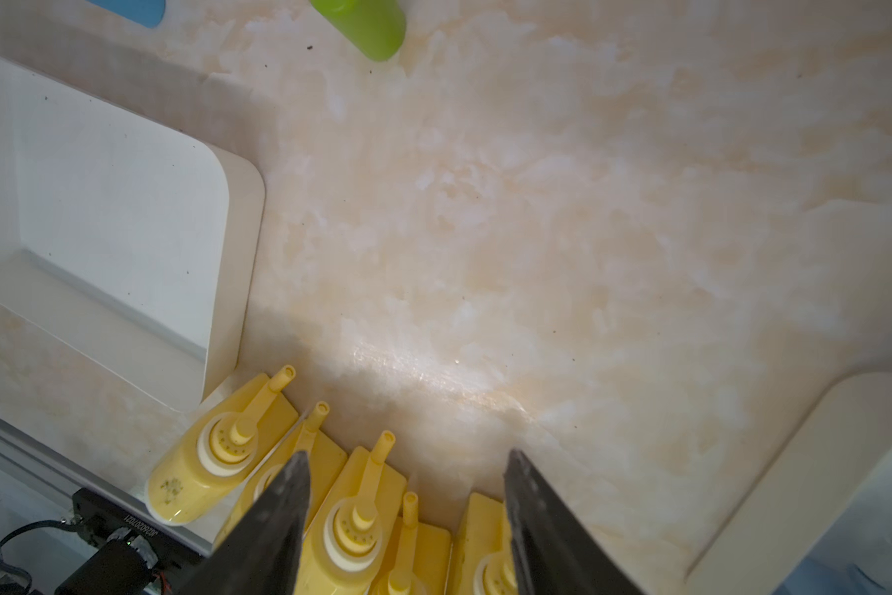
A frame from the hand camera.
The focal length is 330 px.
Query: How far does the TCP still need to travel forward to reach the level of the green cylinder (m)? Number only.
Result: 0.130
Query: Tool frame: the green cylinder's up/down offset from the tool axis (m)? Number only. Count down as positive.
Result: -0.122
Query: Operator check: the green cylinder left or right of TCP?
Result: left
